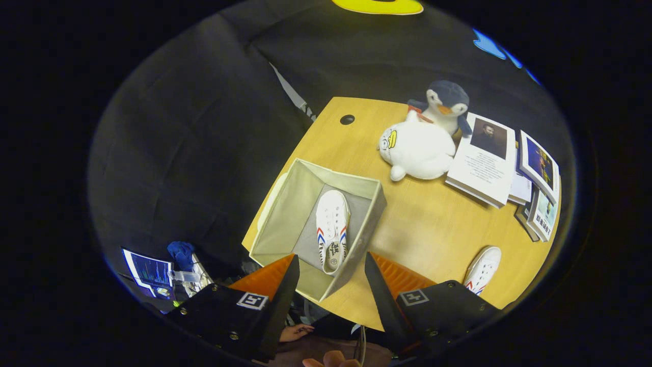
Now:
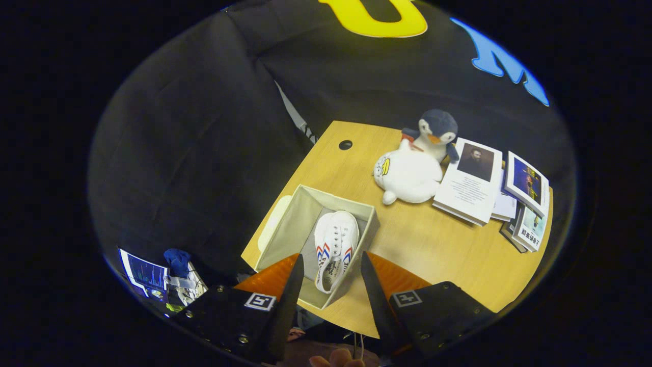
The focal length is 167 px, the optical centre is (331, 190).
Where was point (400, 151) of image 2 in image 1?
[407, 122]
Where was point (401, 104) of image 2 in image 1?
[404, 78]
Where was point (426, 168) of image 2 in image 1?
[437, 141]
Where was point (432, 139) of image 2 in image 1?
[442, 110]
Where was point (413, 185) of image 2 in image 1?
[423, 159]
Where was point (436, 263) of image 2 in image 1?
[449, 248]
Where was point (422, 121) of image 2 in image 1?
[430, 91]
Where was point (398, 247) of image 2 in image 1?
[408, 230]
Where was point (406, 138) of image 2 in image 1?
[413, 110]
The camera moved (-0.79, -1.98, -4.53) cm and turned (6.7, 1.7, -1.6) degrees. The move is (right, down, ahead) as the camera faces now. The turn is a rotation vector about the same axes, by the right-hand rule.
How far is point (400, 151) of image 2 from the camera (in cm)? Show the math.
Same point in image 1: (407, 122)
Lens distortion: too large to triangulate
Estimated depth ~ 42.4 cm
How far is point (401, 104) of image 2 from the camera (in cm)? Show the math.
Same point in image 1: (404, 78)
Lens distortion: too large to triangulate
Estimated depth ~ 52.1 cm
